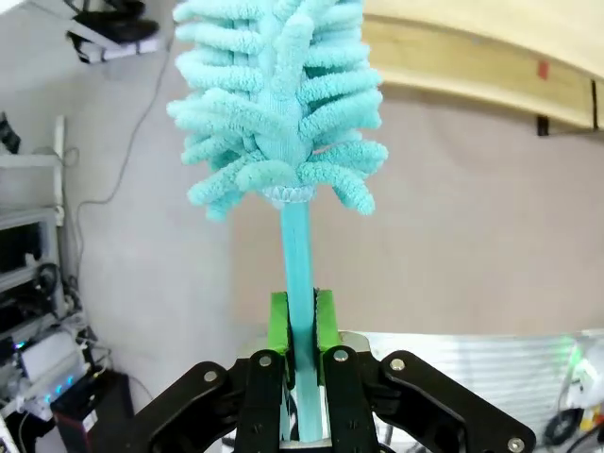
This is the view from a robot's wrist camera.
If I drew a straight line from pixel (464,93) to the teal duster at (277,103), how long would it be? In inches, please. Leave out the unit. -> 14.9
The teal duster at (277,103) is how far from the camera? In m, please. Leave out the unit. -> 0.094
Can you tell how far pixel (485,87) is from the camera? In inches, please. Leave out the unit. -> 14.6
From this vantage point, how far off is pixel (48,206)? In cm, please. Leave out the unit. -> 151.2
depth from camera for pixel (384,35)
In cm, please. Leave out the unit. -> 36.9
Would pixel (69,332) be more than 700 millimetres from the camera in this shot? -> Yes.
